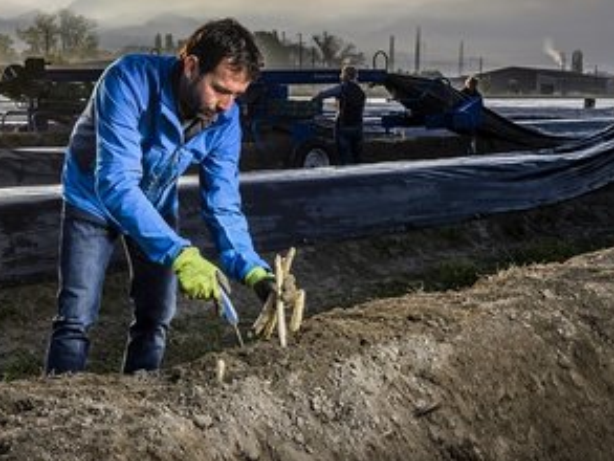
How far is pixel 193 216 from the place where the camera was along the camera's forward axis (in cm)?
638

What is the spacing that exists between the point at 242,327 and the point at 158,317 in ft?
8.11

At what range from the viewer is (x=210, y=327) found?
5649 mm

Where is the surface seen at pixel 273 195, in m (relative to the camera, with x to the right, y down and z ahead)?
(-0.33, -0.33, 6.96)

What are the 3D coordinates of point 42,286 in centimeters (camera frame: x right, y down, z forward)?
(-222, 47, 598)

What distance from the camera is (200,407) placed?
2.67 metres

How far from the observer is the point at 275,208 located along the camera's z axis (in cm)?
695

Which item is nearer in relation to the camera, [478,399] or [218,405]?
[218,405]

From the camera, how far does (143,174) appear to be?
315cm

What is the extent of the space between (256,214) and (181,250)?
397cm

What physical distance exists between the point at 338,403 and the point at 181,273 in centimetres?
82

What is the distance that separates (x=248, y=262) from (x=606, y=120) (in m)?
24.0

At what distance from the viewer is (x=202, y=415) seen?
263cm

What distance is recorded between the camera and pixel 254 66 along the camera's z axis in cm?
286

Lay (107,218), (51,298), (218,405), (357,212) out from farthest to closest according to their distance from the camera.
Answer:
(357,212) → (51,298) → (107,218) → (218,405)

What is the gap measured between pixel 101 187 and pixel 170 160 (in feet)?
1.26

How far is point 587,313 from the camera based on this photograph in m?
4.26

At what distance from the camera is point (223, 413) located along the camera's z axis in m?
2.67

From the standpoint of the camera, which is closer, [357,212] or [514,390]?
[514,390]

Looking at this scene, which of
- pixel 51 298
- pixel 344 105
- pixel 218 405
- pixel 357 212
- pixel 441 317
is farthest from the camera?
pixel 344 105

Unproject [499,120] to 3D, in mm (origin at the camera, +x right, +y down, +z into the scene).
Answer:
(3450, -1989, 13389)

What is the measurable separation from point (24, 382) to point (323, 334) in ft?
4.37

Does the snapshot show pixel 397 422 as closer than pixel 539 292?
Yes
